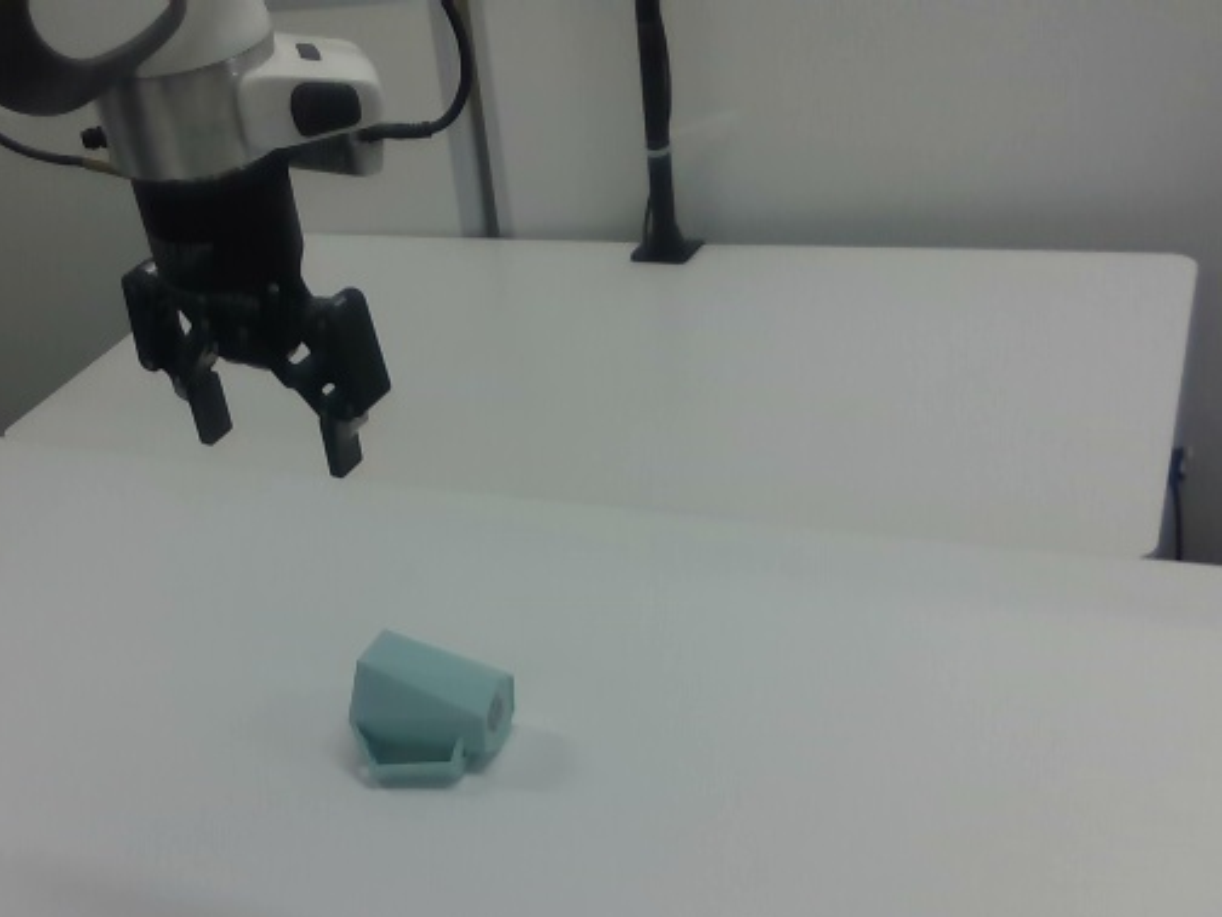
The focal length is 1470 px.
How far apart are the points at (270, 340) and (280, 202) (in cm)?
6.9
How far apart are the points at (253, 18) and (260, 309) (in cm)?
13.8
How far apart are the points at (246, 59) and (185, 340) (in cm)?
16.4
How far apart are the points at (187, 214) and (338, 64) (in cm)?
9.8
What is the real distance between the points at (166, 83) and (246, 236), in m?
0.080
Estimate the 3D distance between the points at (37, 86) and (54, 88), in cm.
0.7
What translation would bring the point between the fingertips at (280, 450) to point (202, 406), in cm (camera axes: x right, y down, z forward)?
-4.3, -2.4, 0.3
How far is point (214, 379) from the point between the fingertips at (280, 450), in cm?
5.4
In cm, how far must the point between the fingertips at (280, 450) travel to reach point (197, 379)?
5.8
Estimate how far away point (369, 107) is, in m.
0.675
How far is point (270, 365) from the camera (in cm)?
73.9
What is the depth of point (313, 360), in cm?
74.2
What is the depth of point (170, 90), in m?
0.641
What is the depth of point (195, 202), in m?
0.678
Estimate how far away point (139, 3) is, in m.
0.579
